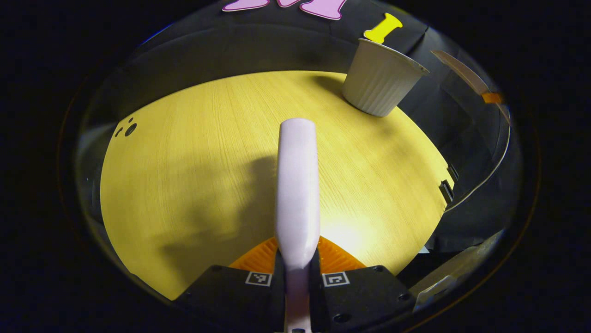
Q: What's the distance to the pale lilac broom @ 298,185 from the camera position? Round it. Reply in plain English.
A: Estimated at 12 centimeters.
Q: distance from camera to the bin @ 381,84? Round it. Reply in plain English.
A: It's roughly 26 centimeters from the lens.
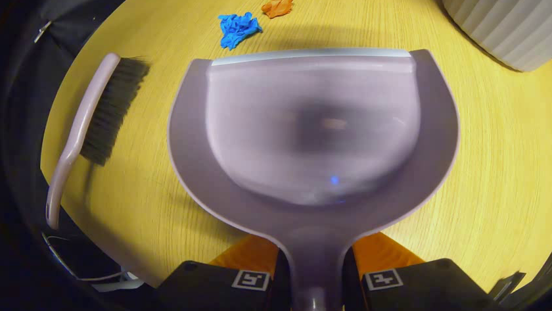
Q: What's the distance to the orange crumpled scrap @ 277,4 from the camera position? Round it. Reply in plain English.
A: Estimated at 18 centimeters.
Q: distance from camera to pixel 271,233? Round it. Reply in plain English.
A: It's roughly 11 centimeters from the lens.
